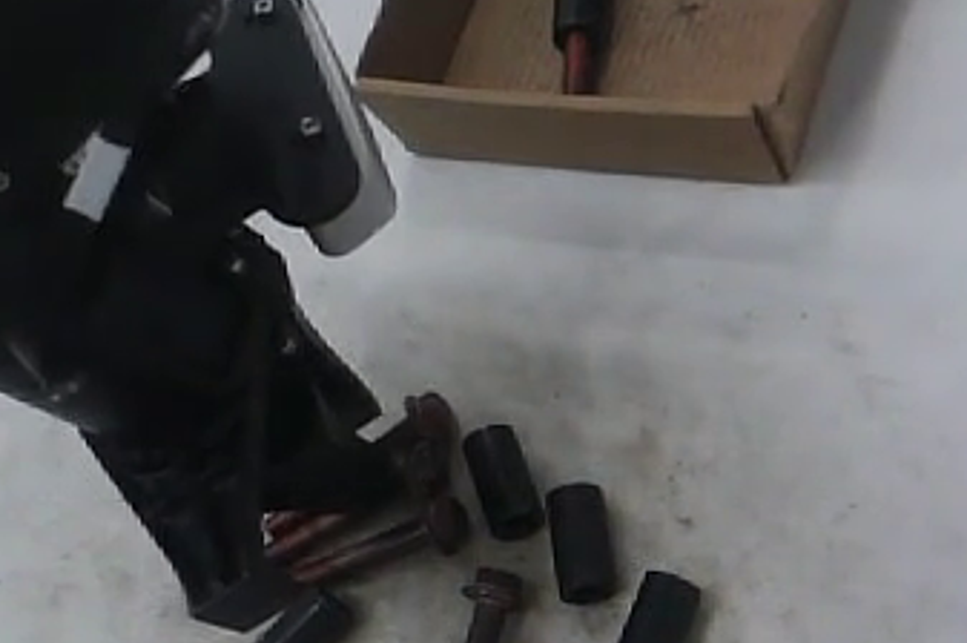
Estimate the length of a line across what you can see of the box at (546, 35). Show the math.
Real size ≈ 16.4 cm
Edges: (371, 35), (833, 35)
Size in pixels = 833 − 371 = 462 px
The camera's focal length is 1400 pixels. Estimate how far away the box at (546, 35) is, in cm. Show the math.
Depth = focal length × real size ÷ size in pixels = 1400 × 16.4 ÷ 462 = 49.7 cm
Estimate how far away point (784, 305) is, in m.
0.445
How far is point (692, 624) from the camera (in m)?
0.413
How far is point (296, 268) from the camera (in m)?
0.519
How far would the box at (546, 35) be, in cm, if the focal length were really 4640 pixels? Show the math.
Depth = focal length × real size ÷ size in pixels = 4640 × 16.4 ÷ 462 = 164.7 cm
